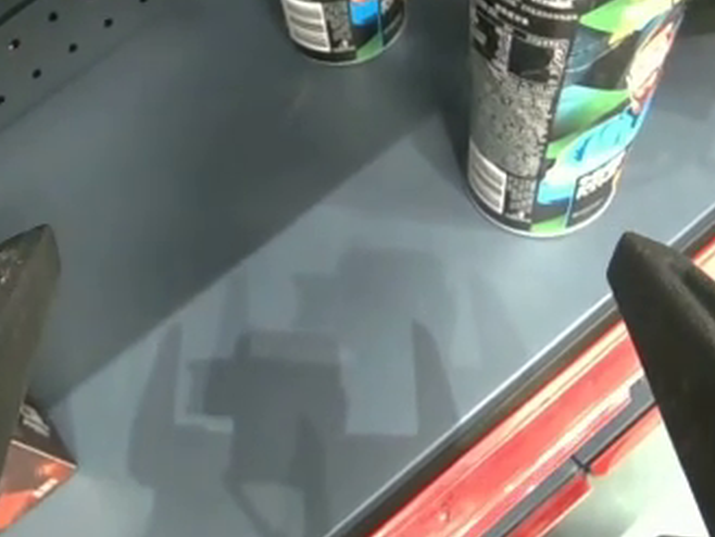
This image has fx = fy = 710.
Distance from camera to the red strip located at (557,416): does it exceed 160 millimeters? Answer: yes
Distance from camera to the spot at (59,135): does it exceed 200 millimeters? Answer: yes
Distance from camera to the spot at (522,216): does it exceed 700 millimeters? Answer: no
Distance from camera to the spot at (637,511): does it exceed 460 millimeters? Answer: yes
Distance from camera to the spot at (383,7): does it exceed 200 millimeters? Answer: yes
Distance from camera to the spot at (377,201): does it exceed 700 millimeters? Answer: no
